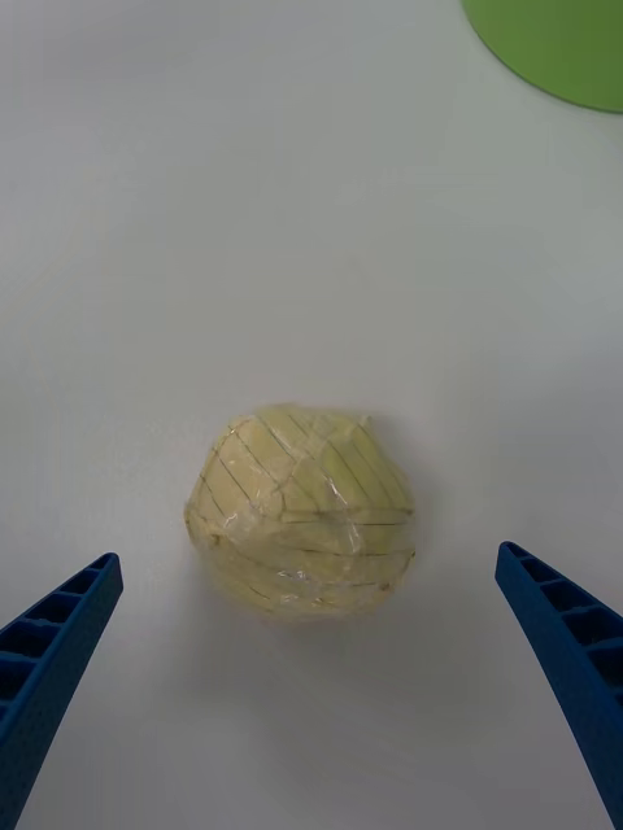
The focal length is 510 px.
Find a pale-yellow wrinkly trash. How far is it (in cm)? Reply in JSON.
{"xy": [286, 511], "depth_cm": 12.5}
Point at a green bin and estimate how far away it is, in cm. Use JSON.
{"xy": [583, 53], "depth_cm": 19.7}
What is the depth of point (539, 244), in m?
0.207
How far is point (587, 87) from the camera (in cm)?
20.9
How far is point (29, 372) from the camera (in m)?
0.201
